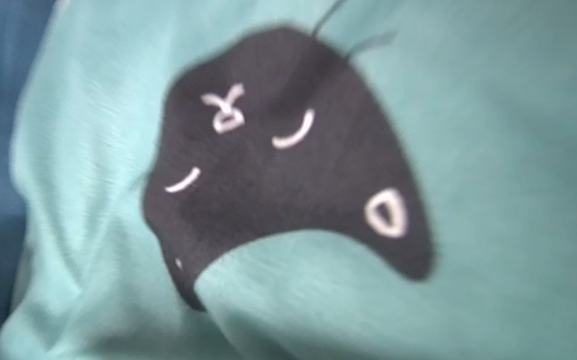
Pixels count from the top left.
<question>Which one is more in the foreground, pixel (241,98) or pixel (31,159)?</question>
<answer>Pixel (241,98)</answer>
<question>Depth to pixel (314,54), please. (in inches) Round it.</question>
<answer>Approx. 4 inches</answer>
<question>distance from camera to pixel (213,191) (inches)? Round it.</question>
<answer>Approx. 4 inches</answer>
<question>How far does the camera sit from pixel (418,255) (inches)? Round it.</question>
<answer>Approx. 3 inches</answer>
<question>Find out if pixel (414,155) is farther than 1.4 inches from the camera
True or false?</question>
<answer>True</answer>
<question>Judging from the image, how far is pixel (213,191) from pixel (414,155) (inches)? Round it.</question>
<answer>Approx. 2 inches</answer>
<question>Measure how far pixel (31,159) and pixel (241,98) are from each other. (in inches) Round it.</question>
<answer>Approx. 4 inches</answer>
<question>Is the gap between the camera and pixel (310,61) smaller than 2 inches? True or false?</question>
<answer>False</answer>
